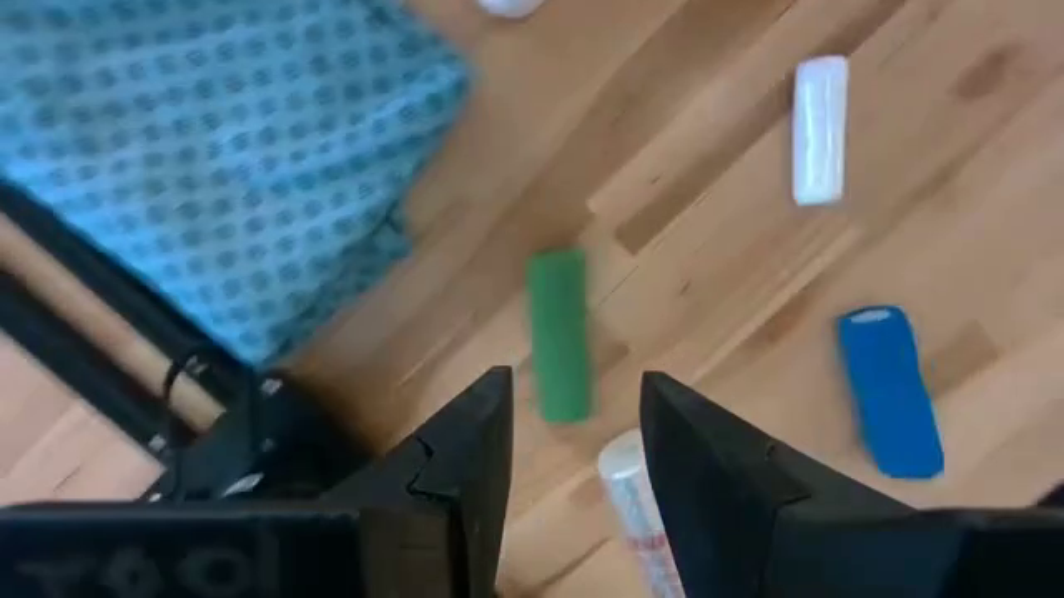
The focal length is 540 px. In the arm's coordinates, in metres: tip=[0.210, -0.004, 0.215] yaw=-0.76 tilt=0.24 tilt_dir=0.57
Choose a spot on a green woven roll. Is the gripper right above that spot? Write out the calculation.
Green woven roll: at (556, 268)
Going straight down, the gripper lands at: (534, 295)
Error right in the picture ≈ 0.013 m
Error up in the picture ≈ 0.015 m
Picture right, in the arm's axes = (cos(yaw), sin(yaw)) = (cos(-0.76), sin(-0.76)) = (0.725, -0.689)
Picture up, in the arm's axes = (-sin(yaw), cos(yaw)) = (0.689, 0.725)
Move = error right × picture right + error up × picture up = 0.013 × (0.725, -0.689) + 0.015 × (0.689, 0.725) = (0.020, 0.002) m
Goal = tip + move = (0.210, -0.004) + (0.020, 0.002) = (0.230, -0.002) m
Length of the move = √(0.020² + 0.002²) = 0.02010 m
Lined up (within 0.02 m)? 0.02010 ≥ 0.02, so no
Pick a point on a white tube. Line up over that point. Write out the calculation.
White tube: at (822, 75)
Going straight down, the gripper lands at: (534, 295)
Error right in the picture ≈ 0.162 m
Error up in the picture ≈ 0.122 m
Picture right, in the arm's axes = (cos(yaw), sin(yaw)) = (cos(-0.76), sin(-0.76)) = (0.725, -0.689)
Picture up, in the arm's axes = (-sin(yaw), cos(yaw)) = (0.689, 0.725)
Move = error right × picture right + error up × picture up = 0.162 × (0.725, -0.689) + 0.122 × (0.689, 0.725) = (0.202, -0.023) m
Goal = tip + move = (0.210, -0.004) + (0.202, -0.023) = (0.412, -0.027) m
Length of the move = √(0.202² + (-0.023)²) = 0.203 m
Lined up already (within 0.02 m)? 0.203 ≥ 0.02, so no
